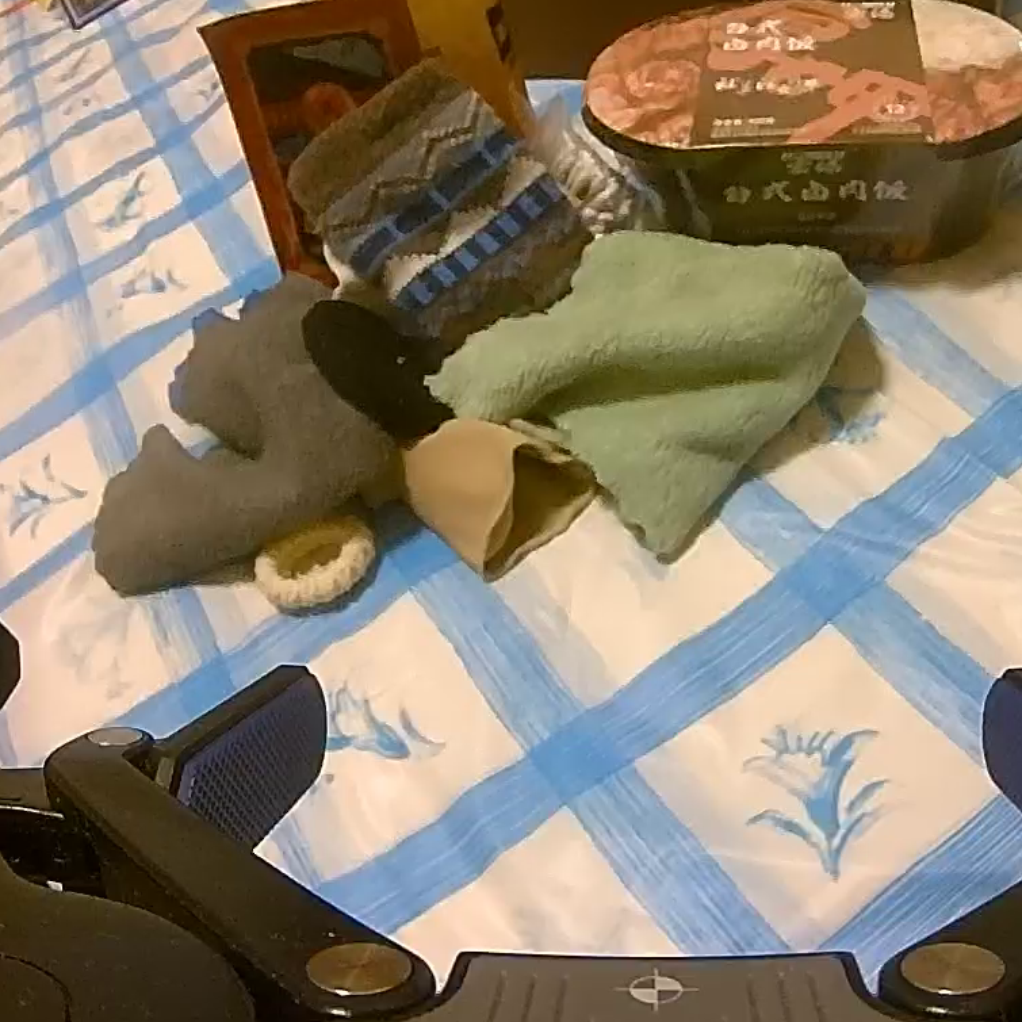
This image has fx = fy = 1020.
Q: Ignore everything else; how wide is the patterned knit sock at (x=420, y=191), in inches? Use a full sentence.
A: The span of the patterned knit sock at (x=420, y=191) from edge to edge is 3.5 in.
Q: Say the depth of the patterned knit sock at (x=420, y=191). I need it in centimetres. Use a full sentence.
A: The patterned knit sock at (x=420, y=191) appears at a camera distance of 41.4 cm.
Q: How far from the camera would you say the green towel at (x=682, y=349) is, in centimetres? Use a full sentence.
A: The green towel at (x=682, y=349) is at a depth of 37.8 cm.
